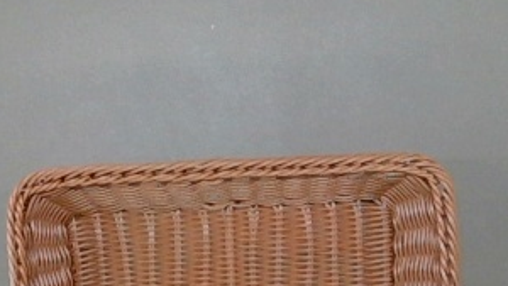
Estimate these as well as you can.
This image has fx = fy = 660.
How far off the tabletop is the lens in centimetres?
~56.8 cm

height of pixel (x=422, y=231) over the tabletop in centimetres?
~4.0 cm

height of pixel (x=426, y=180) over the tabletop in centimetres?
~6.2 cm

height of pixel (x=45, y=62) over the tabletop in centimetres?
~0.0 cm

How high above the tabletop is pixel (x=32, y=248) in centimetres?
~5.1 cm

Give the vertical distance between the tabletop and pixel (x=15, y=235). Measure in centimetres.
~6.5 cm

